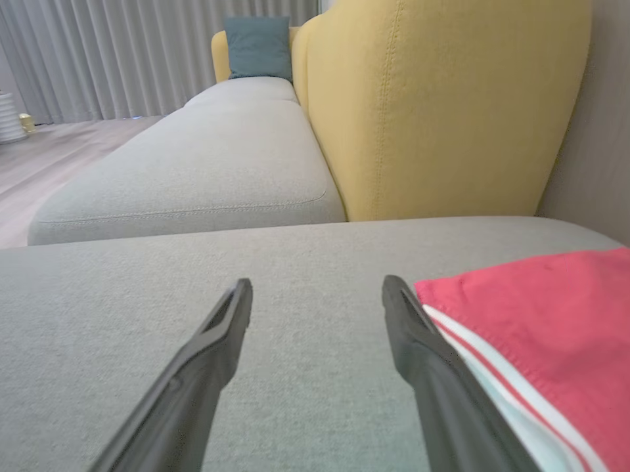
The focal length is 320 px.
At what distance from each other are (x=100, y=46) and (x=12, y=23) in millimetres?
772

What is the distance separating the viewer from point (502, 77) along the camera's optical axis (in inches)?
16.88

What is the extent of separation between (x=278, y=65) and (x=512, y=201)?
2.318 metres

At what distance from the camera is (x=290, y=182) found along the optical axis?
0.590 meters

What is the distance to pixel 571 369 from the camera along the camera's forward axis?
142 mm

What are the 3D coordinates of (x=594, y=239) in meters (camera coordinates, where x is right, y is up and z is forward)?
(0.320, -0.004, 0.365)

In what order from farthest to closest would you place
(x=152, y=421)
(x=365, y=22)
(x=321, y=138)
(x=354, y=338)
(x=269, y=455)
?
(x=321, y=138), (x=365, y=22), (x=354, y=338), (x=269, y=455), (x=152, y=421)

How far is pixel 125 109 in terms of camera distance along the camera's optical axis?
130.29 inches

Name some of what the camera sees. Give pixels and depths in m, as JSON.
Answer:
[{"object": "teal pillow", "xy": [259, 46], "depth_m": 2.386}, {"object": "yellow backrest", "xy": [437, 104], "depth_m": 0.438}, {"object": "garment", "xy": [581, 335], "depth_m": 0.148}]

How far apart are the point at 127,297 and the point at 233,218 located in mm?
291

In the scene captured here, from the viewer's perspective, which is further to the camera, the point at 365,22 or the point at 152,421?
the point at 365,22

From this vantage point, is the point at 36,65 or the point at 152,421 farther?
the point at 36,65

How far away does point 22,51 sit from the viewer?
117.19 inches

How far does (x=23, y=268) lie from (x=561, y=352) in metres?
0.454

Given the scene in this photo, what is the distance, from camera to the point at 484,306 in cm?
17.7

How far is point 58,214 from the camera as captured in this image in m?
0.536

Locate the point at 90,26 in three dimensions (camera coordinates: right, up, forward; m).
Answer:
(-2.025, 1.892, 2.963)

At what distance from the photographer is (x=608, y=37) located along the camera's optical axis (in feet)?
1.359
